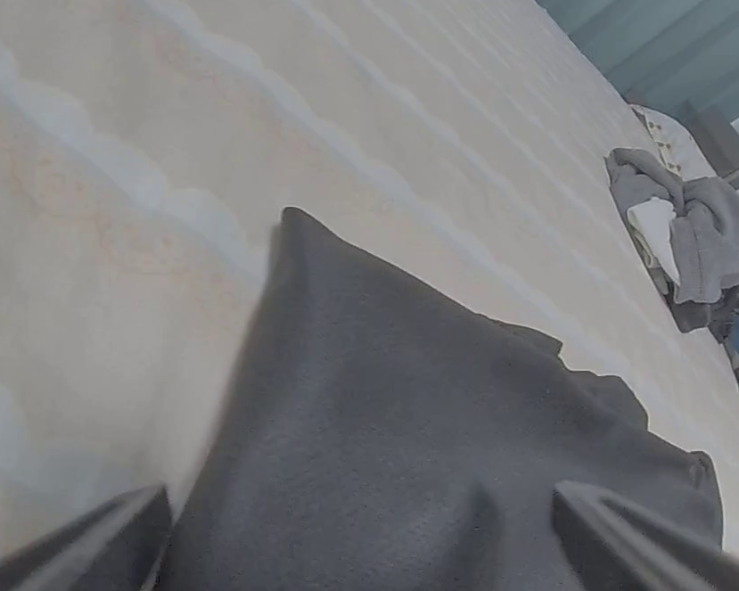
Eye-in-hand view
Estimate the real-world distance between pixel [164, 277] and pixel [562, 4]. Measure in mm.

1624 mm

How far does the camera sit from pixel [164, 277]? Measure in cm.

11.4 cm

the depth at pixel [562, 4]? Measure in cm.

126.7 cm

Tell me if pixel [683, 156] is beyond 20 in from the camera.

yes

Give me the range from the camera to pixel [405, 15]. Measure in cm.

30.9 cm

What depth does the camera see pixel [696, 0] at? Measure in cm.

114.3 cm

